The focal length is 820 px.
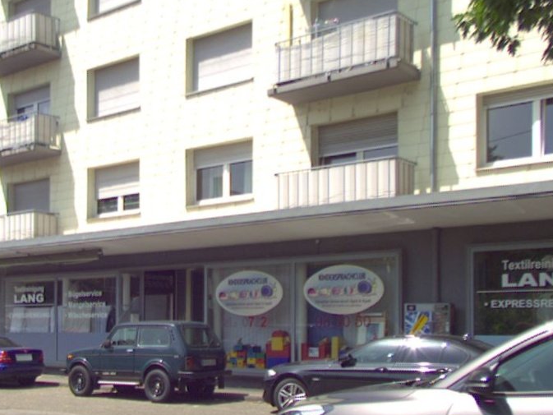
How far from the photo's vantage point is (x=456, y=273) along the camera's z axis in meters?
17.3

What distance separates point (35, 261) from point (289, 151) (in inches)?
305

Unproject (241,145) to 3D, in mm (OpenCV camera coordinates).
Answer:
(-917, -1478, 20630)

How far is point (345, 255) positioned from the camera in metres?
18.4

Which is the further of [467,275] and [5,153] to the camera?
[5,153]

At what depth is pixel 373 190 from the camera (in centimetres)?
1722

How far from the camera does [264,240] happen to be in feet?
63.1

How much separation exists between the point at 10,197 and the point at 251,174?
8.77 meters

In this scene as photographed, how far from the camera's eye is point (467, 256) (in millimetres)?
17217

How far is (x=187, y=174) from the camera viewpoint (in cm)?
2121

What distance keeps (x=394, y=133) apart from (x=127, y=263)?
7822mm

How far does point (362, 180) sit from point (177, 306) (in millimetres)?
7810

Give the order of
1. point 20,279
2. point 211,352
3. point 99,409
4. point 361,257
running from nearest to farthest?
point 99,409 → point 211,352 → point 361,257 → point 20,279

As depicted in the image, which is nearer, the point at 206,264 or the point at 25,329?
the point at 206,264

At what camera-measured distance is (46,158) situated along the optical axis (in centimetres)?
2363

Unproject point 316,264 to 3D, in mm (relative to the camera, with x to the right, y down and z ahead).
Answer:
(877, 1279, 19377)

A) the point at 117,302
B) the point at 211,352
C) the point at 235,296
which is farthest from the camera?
the point at 117,302

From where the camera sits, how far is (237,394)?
59.6 ft

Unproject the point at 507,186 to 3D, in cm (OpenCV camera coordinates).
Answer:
(421, -32, 1680)

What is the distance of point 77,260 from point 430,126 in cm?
930

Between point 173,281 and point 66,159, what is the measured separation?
4716mm

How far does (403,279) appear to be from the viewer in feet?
57.9

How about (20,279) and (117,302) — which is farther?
(117,302)
